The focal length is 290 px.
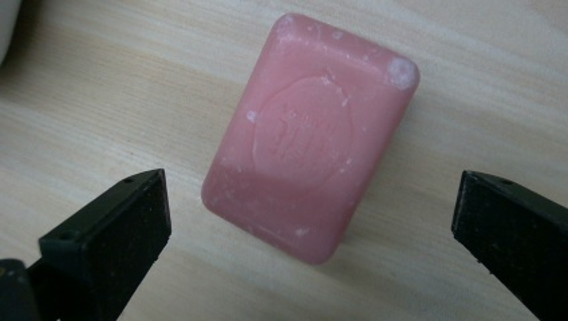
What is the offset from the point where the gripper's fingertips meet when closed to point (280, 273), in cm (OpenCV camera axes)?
(-1.0, 4.4, 1.7)

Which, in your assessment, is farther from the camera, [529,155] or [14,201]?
[14,201]

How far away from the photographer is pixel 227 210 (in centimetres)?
10.2

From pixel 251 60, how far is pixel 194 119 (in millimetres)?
37

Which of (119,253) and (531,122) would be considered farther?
(531,122)

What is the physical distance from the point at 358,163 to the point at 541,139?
0.076 meters

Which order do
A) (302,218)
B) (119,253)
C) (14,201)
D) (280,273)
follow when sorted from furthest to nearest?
(14,201)
(280,273)
(302,218)
(119,253)

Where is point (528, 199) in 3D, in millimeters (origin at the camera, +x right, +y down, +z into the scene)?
(56, 9, 66)

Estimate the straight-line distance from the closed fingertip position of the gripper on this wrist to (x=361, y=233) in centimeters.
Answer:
3.5

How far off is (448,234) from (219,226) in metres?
0.097

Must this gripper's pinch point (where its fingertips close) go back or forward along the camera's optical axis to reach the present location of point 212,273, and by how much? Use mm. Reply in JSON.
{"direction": "forward", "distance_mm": 22}

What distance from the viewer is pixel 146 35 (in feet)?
0.445

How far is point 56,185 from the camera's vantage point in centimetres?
14.8

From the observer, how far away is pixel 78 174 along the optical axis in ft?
0.477

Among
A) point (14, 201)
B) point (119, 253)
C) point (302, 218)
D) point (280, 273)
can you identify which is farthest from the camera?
point (14, 201)

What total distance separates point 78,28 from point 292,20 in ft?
0.379

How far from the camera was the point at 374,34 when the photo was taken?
118 millimetres

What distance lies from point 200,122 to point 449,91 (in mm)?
105

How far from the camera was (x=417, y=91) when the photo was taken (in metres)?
0.116

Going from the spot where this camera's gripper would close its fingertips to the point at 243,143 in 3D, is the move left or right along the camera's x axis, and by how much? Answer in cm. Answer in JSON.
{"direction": "left", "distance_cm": 2.2}

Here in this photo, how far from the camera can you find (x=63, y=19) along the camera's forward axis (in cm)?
14.3

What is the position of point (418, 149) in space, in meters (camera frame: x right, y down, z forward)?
(0.054, -0.004, 0.117)

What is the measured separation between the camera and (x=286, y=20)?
9.5 cm

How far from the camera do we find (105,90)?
0.141 metres

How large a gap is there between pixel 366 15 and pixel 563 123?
0.084 m

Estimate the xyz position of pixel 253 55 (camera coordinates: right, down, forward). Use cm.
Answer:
(-1.3, -4.6, 12.7)

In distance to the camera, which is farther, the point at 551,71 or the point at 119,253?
the point at 551,71
